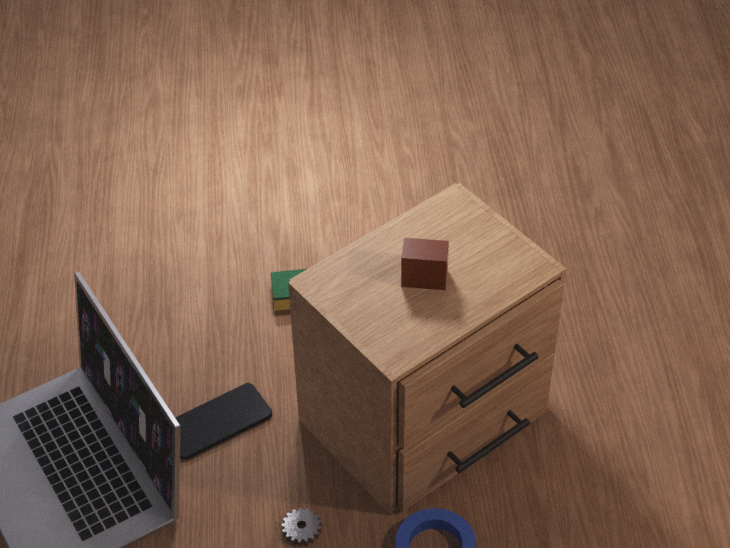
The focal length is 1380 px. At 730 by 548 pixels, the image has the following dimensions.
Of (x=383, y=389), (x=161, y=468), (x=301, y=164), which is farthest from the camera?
(x=301, y=164)

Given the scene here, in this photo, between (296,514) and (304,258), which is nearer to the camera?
(296,514)

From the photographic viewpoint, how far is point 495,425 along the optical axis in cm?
203.4

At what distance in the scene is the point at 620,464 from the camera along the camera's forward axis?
2.067 meters

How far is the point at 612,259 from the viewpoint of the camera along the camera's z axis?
235.5 centimetres

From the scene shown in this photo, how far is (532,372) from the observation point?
79.10 inches

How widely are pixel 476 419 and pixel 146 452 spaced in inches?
19.04

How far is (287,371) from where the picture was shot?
219.6 cm

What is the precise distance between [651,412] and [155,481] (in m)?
0.765

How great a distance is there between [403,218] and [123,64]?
0.978m

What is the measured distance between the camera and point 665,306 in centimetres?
228.1

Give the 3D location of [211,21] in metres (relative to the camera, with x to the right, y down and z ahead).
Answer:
(-0.315, -0.519, 2.825)

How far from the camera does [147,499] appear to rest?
6.623 ft

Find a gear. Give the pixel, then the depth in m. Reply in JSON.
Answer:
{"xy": [305, 532], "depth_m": 1.978}

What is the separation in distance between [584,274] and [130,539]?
0.880m

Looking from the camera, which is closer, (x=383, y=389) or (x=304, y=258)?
(x=383, y=389)

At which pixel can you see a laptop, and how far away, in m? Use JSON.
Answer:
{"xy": [89, 449], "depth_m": 2.083}

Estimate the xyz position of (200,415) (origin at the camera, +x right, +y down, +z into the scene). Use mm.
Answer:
(-254, 219, 2128)

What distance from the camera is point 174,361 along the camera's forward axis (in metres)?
2.213
